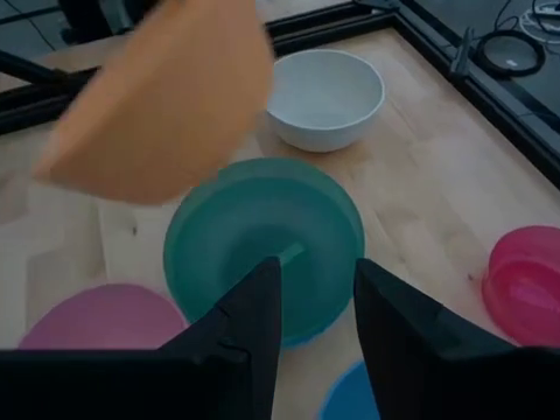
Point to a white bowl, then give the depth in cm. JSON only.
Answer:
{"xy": [323, 96], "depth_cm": 52.3}

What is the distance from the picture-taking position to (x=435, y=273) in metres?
0.391

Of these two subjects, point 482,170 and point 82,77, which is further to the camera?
point 82,77

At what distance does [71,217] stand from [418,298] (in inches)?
18.38

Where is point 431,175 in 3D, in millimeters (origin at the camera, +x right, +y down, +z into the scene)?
(184, -42, 462)

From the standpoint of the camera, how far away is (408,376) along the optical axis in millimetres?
68

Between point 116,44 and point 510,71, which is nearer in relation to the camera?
point 116,44

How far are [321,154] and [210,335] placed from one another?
44.0 centimetres

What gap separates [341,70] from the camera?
499mm

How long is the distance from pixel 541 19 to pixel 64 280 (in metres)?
2.344

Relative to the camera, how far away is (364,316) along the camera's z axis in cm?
9.1

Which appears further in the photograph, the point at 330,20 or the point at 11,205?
the point at 330,20

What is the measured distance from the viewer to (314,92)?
0.521 m

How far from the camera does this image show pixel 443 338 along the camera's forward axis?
62 mm

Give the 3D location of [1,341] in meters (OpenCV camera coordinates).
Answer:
(-0.277, 0.130, 0.371)

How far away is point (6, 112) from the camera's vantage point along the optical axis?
55.1cm

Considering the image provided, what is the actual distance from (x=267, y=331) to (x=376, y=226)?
1.195 ft

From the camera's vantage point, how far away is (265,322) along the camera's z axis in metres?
0.075
